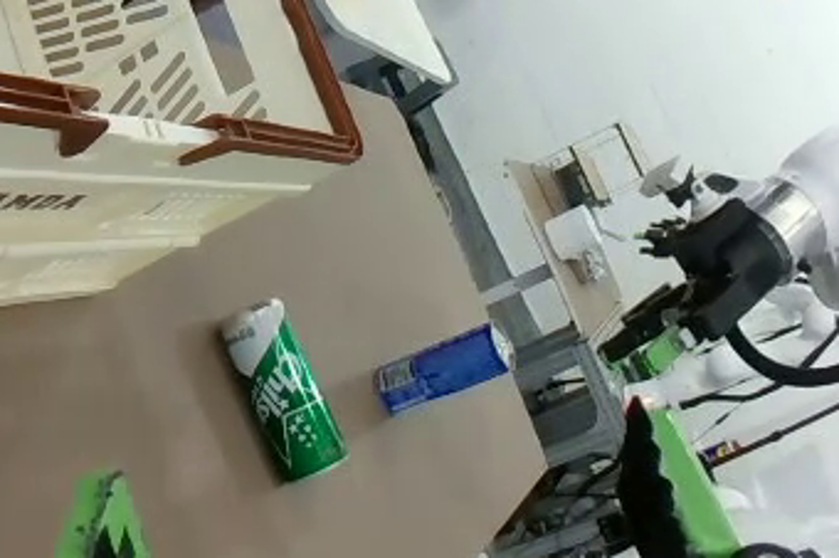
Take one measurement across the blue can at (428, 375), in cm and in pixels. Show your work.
Real size ≈ 13.1 cm
Edge pixels: (382, 394), (508, 343)
Apparent size = √((508 − 382)² + (394 − 343)²) = 136 px
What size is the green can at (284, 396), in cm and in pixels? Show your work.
Real size ≈ 13.2 cm
Edge pixels: (245, 309), (320, 473)
Apparent size = √((320 − 245)² + (473 − 309)²) = 180 px
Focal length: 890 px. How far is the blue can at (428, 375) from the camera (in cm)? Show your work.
Distance = focal length × real size / apparent size = 890 × 13.1 / 136 = 85.7 cm
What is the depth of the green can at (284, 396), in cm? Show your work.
Distance = focal length × real size / apparent size = 890 × 13.2 / 180 = 65.3 cm
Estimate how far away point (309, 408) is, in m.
0.644
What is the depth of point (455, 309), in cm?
116.5
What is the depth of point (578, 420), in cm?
290.2
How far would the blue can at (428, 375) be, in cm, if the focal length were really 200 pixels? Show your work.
Distance = focal length × real size / apparent size = 200 × 13.1 / 136 = 19.3 cm
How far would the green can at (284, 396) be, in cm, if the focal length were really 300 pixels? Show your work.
Distance = focal length × real size / apparent size = 300 × 13.2 / 180 = 22.0 cm
